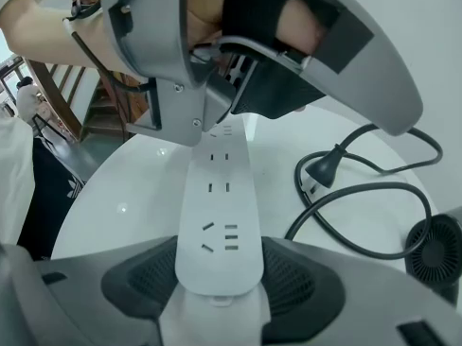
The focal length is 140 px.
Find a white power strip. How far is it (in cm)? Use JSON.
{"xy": [220, 253], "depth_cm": 9.2}
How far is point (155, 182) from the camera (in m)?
0.148
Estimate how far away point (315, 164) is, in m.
0.112
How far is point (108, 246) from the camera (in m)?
0.108
